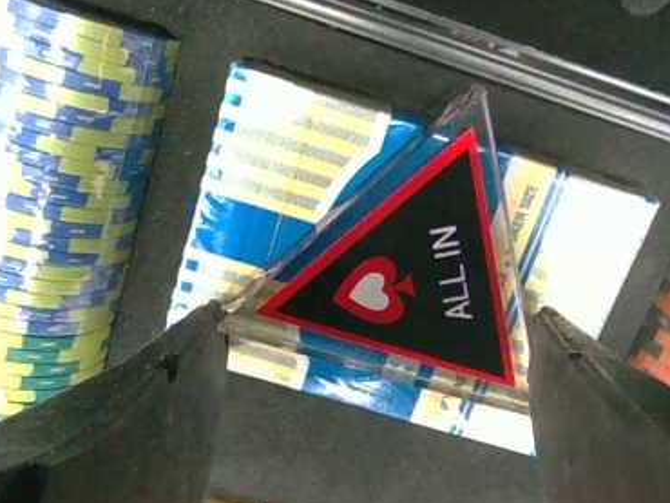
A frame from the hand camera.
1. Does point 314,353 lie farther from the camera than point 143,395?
Yes
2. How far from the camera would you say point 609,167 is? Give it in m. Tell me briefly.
From the viewpoint of this photo, point 609,167 is 0.147 meters away.
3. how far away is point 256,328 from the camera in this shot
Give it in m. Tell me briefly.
Seen from the camera, point 256,328 lies at a depth of 0.150 meters.
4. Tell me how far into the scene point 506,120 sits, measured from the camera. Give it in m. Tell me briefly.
Along the camera's viewing axis, point 506,120 is 0.145 meters out.
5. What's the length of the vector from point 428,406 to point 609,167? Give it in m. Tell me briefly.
Point 428,406 and point 609,167 sit about 0.066 meters from each other.
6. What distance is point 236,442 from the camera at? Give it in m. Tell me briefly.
The z-distance from the camera to point 236,442 is 0.176 meters.
